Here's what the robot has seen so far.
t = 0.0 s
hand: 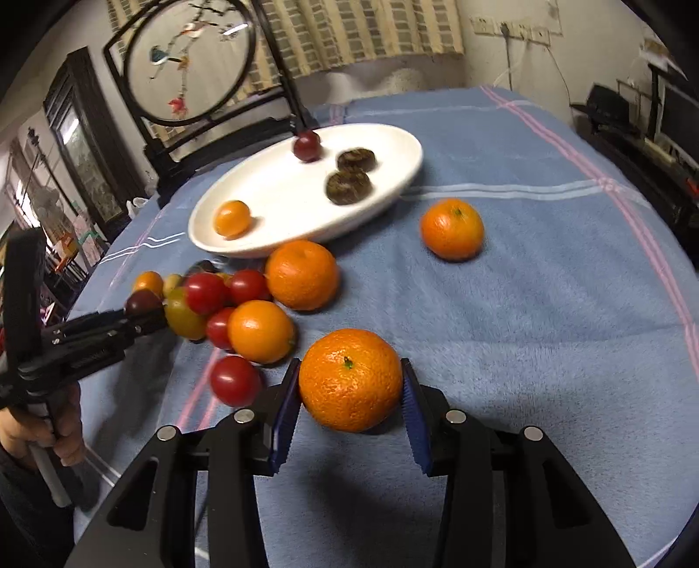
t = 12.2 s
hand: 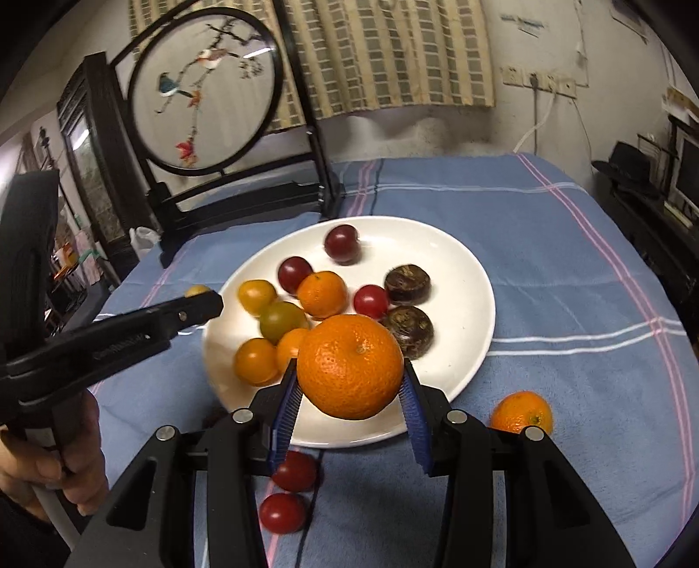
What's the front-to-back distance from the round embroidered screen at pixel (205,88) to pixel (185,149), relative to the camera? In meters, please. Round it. 0.07 m
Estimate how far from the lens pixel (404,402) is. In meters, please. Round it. 0.10 m
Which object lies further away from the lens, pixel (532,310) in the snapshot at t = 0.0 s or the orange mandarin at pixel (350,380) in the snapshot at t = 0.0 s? Pixel (532,310) in the snapshot at t = 0.0 s
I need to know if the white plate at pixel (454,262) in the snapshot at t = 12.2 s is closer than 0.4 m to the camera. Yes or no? Yes
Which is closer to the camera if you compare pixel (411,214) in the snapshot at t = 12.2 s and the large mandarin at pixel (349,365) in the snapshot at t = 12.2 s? The large mandarin at pixel (349,365) in the snapshot at t = 12.2 s
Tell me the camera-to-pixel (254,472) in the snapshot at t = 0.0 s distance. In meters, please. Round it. 0.06 m
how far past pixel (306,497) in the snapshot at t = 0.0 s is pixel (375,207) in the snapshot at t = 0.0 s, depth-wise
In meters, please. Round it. 0.09 m
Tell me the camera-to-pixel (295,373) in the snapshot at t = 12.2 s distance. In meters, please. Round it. 0.10 m
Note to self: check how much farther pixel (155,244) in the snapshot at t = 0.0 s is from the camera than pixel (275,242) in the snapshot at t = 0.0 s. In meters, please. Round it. 0.16 m
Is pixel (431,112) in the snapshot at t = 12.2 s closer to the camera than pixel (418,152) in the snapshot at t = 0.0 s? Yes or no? No
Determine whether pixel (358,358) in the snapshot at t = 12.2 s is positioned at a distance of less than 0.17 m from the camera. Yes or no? Yes
